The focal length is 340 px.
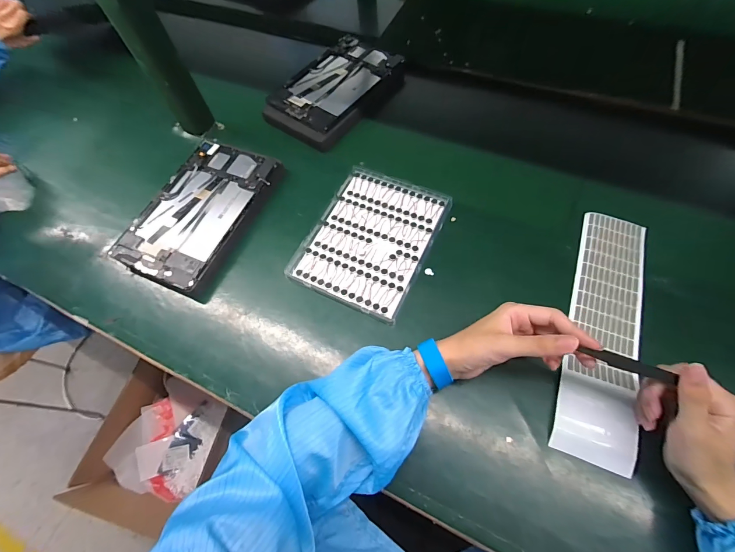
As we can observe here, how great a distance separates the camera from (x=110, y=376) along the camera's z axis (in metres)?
1.136

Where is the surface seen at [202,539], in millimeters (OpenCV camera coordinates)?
(-120, 192, 246)

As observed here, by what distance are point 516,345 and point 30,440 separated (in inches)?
58.64

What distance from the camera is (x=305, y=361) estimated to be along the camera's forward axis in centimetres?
42.0

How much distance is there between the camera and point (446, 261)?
1.525 ft

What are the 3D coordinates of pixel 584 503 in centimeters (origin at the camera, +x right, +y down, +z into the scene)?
(21.9, 22.9, 33.9)

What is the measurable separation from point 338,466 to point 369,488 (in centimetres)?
4.1

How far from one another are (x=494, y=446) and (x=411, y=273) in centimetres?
22.3

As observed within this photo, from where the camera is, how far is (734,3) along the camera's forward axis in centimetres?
71.5

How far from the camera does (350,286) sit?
0.455 m

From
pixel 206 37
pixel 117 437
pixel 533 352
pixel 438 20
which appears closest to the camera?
pixel 533 352

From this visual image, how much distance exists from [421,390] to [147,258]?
40.5 cm

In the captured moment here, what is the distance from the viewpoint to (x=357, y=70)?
63.4 centimetres

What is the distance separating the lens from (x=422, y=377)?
344mm

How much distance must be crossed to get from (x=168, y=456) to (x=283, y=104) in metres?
0.847

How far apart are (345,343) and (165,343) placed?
0.789 feet

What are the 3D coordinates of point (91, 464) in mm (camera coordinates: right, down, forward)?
(-604, 413, 739)

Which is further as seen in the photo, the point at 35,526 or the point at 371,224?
the point at 35,526

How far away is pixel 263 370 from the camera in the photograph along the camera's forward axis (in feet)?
1.377

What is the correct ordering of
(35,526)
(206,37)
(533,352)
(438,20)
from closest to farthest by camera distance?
(533,352) < (438,20) < (35,526) < (206,37)

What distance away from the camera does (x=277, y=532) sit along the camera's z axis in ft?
0.904

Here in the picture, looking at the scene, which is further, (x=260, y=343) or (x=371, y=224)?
(x=371, y=224)
